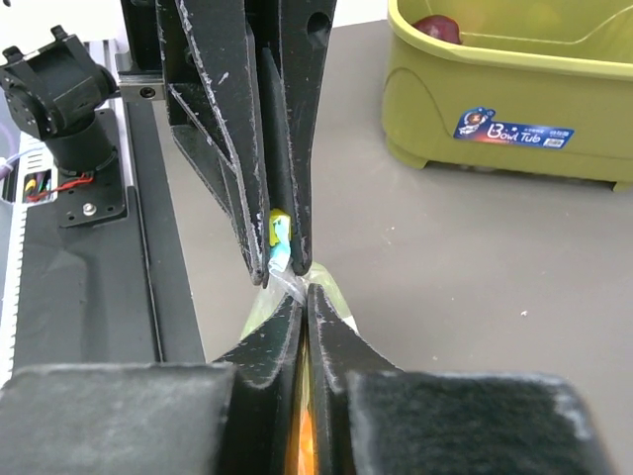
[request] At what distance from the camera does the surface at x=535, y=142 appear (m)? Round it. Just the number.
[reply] 0.42
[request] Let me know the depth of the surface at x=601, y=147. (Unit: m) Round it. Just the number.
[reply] 0.41
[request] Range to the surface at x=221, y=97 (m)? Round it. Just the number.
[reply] 0.11
